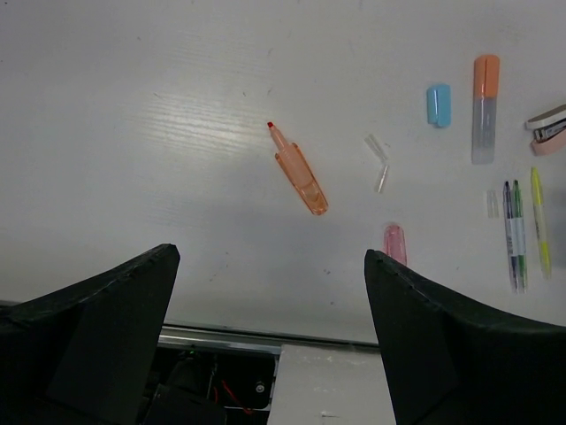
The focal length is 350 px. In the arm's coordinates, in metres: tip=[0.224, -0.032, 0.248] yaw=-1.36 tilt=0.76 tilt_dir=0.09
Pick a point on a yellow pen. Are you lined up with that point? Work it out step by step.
Yellow pen: at (535, 181)
Spot straight below the gripper: (252, 202)
Gap right in the image ≈ 0.341 m
Gap up in the image ≈ 0.026 m
Image right, in the arm's axes = (cos(yaw), sin(yaw)) = (cos(-1.36), sin(-1.36)) = (0.209, -0.978)
Image up, in the arm's axes = (-sin(yaw), cos(yaw)) = (0.978, 0.209)
Move = gap right · image right + gap up · image up = 0.341 · (0.209, -0.978) + 0.026 · (0.978, 0.209) = (0.097, -0.328) m
New position = tip + move = (0.224, -0.032) + (0.097, -0.328) = (0.321, -0.360) m
Length of the move = √(0.097² + (-0.328)²) = 0.342 m
Lined up (within 0.02 m)? 0.342 ≥ 0.02, so no
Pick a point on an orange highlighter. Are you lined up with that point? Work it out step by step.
Orange highlighter: at (289, 157)
Spot straight below the gripper: (252, 202)
Gap right in the image ≈ 0.039 m
Gap up in the image ≈ 0.050 m
Image right, in the arm's axes = (cos(yaw), sin(yaw)) = (cos(-1.36), sin(-1.36)) = (0.209, -0.978)
Image up, in the arm's axes = (-sin(yaw), cos(yaw)) = (0.978, 0.209)
Move = gap right · image right + gap up · image up = 0.039 · (0.209, -0.978) + 0.050 · (0.978, 0.209) = (0.057, -0.028) m
New position = tip + move = (0.224, -0.032) + (0.057, -0.028) = (0.281, -0.060) m
Length of the move = √(0.057² + (-0.028)²) = 0.064 m
Lined up (within 0.02 m)? 0.064 ≥ 0.02, so no
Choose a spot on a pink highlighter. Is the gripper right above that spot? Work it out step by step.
Pink highlighter: at (393, 238)
Spot straight below the gripper: (252, 202)
Gap right in the image ≈ 0.164 m
Gap up in the image ≈ -0.042 m
Image right, in the arm's axes = (cos(yaw), sin(yaw)) = (cos(-1.36), sin(-1.36)) = (0.209, -0.978)
Image up, in the arm's axes = (-sin(yaw), cos(yaw)) = (0.978, 0.209)
Move = gap right · image right + gap up · image up = 0.164 · (0.209, -0.978) + (-0.042) · (0.978, 0.209) = (-0.007, -0.169) m
New position = tip + move = (0.224, -0.032) + (-0.007, -0.169) = (0.217, -0.201) m
Length of the move = √((-0.007)² + (-0.169)²) = 0.169 m
Lined up (within 0.02 m)? 0.169 ≥ 0.02, so no
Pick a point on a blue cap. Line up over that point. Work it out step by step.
Blue cap: at (439, 97)
Spot straight below the gripper: (252, 202)
Gap right in the image ≈ 0.201 m
Gap up in the image ≈ 0.116 m
Image right, in the arm's axes = (cos(yaw), sin(yaw)) = (cos(-1.36), sin(-1.36)) = (0.209, -0.978)
Image up, in the arm's axes = (-sin(yaw), cos(yaw)) = (0.978, 0.209)
Move = gap right · image right + gap up · image up = 0.201 · (0.209, -0.978) + 0.116 · (0.978, 0.209) = (0.155, -0.172) m
New position = tip + move = (0.224, -0.032) + (0.155, -0.172) = (0.379, -0.204) m
Length of the move = √(0.155² + (-0.172)²) = 0.232 m
Lined up to begin with (within 0.02 m)? 0.232 ≥ 0.02, so no
